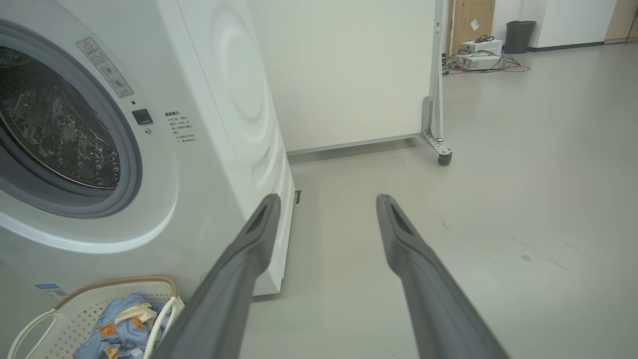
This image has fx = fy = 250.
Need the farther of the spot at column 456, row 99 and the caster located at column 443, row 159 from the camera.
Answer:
spot at column 456, row 99
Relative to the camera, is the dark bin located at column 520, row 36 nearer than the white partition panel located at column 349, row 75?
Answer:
No
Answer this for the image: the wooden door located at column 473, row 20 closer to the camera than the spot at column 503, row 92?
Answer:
No
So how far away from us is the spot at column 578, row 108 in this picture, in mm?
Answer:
1148
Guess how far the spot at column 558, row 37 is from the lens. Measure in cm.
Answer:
214.4
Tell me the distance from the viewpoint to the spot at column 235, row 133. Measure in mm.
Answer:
420
